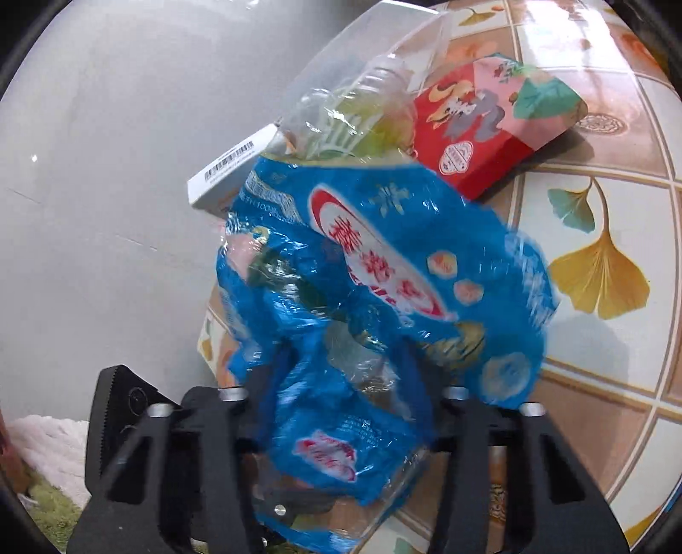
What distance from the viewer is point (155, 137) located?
1.069 ft

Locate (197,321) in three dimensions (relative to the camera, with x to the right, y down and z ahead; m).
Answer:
(-0.297, 0.069, 0.452)

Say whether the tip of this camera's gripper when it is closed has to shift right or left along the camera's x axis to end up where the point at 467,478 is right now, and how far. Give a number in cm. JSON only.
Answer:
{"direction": "right", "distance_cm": 2.4}

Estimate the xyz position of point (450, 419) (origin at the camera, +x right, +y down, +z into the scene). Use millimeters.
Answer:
(28, 37, 63)

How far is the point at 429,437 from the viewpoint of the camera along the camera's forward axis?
5.9cm

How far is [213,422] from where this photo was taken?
0.198 ft

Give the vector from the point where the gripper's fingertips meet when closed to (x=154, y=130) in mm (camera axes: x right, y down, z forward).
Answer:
(-360, -325, 192)

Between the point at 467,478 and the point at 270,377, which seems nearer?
the point at 467,478

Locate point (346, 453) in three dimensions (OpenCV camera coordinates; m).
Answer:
(-0.001, 0.066, 0.089)

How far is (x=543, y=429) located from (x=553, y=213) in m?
0.105

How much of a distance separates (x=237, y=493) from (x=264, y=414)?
30 mm

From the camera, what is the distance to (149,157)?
329mm

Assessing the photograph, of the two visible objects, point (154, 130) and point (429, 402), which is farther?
point (154, 130)

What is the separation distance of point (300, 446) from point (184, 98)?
0.584 meters

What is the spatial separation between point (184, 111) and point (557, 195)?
22.54 inches

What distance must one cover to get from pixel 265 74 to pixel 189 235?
1.316 ft

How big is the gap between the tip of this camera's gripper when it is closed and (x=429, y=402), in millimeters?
64

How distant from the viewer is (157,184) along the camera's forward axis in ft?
1.152

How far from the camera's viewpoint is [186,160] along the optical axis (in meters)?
0.378

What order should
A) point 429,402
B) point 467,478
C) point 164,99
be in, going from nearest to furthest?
point 467,478 < point 429,402 < point 164,99

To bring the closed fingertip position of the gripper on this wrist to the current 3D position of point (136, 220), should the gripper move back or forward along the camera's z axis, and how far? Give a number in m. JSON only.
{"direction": "forward", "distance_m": 0.211}

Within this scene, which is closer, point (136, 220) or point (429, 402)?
point (429, 402)

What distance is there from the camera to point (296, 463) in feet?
0.284

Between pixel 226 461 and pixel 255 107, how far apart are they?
0.598 m

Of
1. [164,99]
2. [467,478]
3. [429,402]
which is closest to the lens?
[467,478]

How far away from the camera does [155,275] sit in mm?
385

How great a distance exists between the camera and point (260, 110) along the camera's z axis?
44.6 cm
